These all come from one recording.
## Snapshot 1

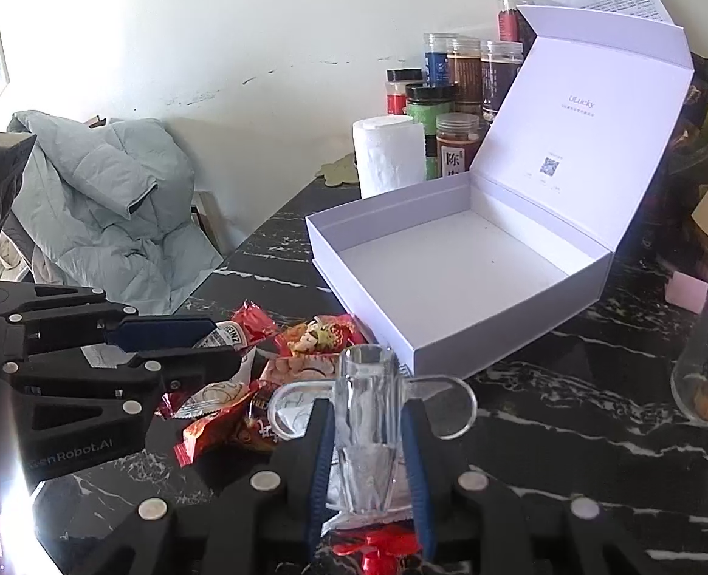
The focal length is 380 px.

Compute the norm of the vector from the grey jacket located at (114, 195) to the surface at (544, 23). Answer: 83.0 cm
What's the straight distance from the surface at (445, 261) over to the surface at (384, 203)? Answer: 9.8 cm
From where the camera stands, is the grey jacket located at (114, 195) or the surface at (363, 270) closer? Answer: the surface at (363, 270)
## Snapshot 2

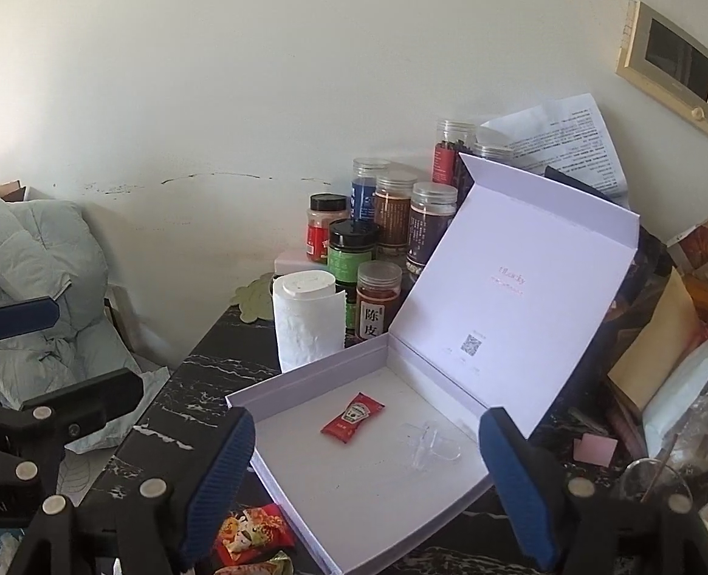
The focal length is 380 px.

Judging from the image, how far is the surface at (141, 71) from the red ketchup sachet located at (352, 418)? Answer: 75.0 cm
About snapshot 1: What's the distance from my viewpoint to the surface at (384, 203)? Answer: 42.3 cm
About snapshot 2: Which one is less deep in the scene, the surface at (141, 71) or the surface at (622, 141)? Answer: the surface at (622, 141)
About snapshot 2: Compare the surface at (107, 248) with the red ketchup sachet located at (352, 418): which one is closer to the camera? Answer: the red ketchup sachet located at (352, 418)
